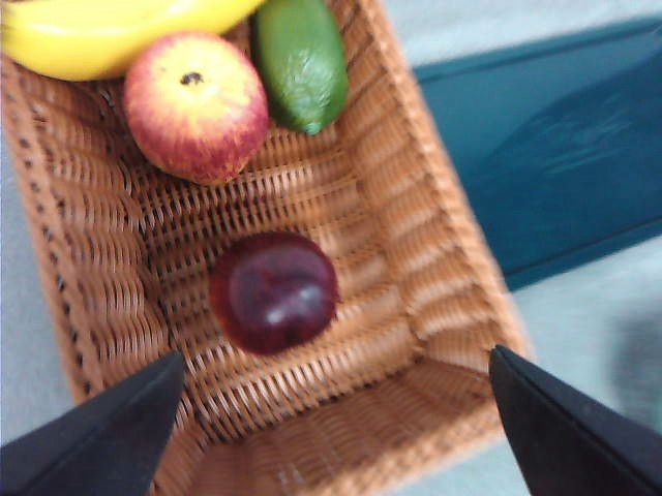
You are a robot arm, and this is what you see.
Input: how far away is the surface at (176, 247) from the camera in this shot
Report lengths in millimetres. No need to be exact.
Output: 264
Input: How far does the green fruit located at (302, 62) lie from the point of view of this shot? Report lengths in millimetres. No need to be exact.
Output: 245
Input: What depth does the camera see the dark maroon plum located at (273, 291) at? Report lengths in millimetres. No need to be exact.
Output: 208
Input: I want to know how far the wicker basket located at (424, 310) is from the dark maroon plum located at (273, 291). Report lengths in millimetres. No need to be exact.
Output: 97
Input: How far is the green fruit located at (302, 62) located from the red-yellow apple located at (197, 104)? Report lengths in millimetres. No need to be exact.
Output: 64
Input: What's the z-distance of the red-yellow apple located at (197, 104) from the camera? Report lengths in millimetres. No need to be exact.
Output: 214
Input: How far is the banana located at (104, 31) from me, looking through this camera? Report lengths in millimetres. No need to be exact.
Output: 224
